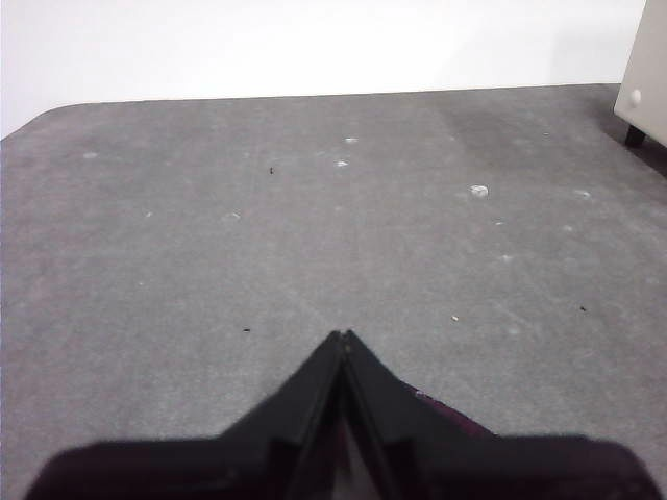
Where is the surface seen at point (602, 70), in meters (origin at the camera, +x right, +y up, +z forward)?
(0.402, 0.279, 0.732)

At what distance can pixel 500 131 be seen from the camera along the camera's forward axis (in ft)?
1.917

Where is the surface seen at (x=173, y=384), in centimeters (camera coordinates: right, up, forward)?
(-9.4, -7.5, 26.7)

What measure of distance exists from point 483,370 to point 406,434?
0.210 meters

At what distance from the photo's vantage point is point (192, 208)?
0.435 m

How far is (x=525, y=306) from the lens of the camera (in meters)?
0.317

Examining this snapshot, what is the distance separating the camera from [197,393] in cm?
26.3

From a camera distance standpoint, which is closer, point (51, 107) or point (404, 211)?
point (404, 211)

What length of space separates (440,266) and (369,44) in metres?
0.456

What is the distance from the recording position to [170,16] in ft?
2.128

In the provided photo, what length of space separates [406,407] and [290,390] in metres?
0.024

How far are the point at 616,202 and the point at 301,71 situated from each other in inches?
18.42

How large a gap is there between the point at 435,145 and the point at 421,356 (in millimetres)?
336

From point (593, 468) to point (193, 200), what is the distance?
0.437 metres

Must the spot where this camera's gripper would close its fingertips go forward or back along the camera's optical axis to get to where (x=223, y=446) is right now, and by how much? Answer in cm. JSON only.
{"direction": "back", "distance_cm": 6.7}

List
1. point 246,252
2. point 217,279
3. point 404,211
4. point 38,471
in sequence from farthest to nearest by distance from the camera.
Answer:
1. point 404,211
2. point 246,252
3. point 217,279
4. point 38,471

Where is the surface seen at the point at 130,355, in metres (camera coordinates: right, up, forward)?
(-0.127, -0.063, 0.286)

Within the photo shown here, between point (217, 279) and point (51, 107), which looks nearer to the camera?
point (217, 279)

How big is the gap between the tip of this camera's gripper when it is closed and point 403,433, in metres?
0.046

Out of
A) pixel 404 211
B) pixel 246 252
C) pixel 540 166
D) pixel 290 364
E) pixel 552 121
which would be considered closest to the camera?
pixel 290 364

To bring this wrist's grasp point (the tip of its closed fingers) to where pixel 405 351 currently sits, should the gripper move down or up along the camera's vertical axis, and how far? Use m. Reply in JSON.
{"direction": "down", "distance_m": 0.031}

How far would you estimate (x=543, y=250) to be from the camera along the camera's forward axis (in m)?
0.371

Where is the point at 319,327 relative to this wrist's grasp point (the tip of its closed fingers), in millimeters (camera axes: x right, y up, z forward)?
(-15, -20, 180)

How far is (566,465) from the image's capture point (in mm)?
53

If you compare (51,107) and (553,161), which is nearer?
(553,161)

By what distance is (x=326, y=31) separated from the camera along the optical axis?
2.212ft

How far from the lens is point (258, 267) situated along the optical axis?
359mm
